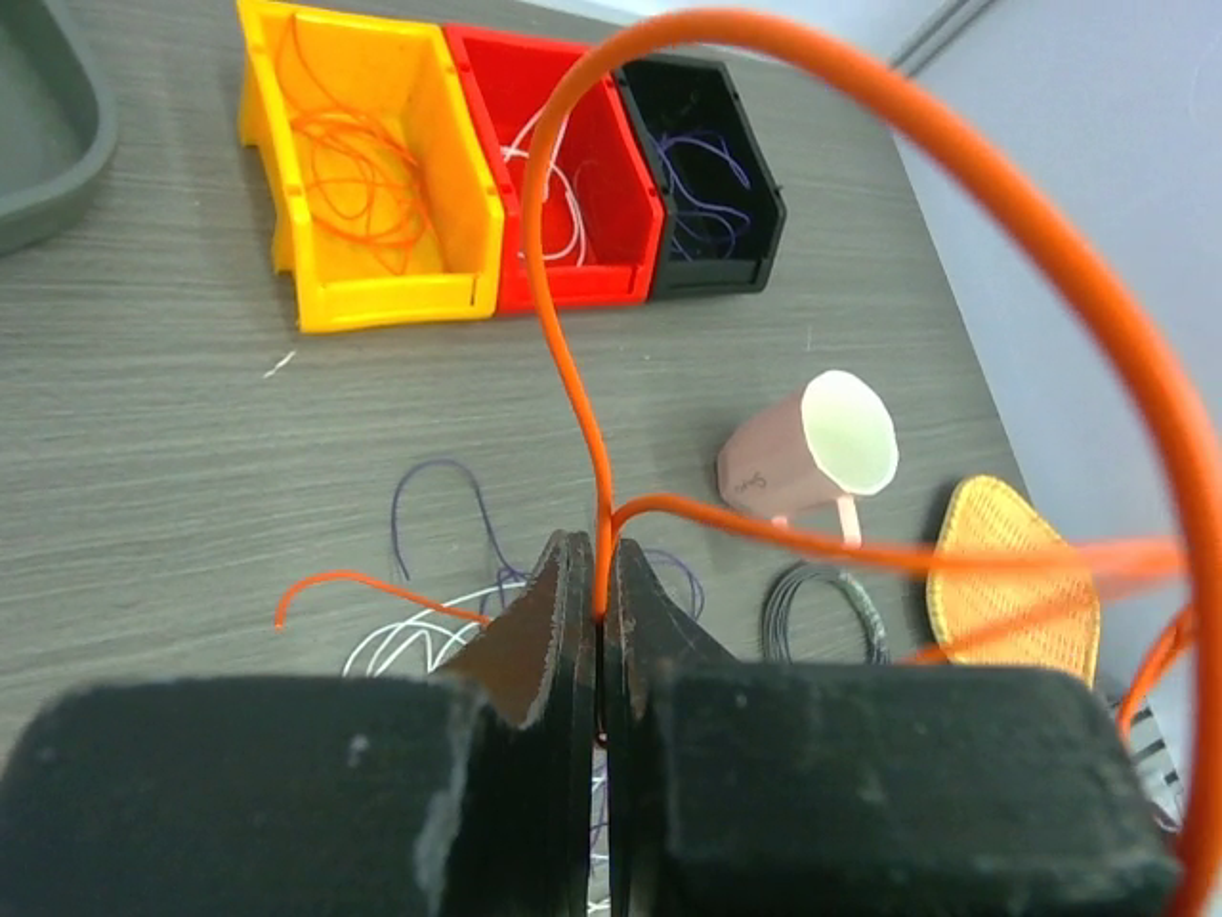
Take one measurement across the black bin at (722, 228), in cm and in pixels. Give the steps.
Actual size ~ 18.3 cm
Edge pixels: (688, 58), (723, 292)
Size in the image = sqrt((723 - 688)**2 + (292 - 58)**2) = 237 px
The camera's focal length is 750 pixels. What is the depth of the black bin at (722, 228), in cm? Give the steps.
Depth = focal length * actual size / size in the image = 750 * 18.3 / 237 = 57.9 cm
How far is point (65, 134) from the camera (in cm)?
40.7
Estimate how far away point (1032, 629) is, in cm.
66.5
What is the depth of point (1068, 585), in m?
0.701
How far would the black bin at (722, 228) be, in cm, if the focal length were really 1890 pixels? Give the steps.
Depth = focal length * actual size / size in the image = 1890 * 18.3 / 237 = 145.9 cm
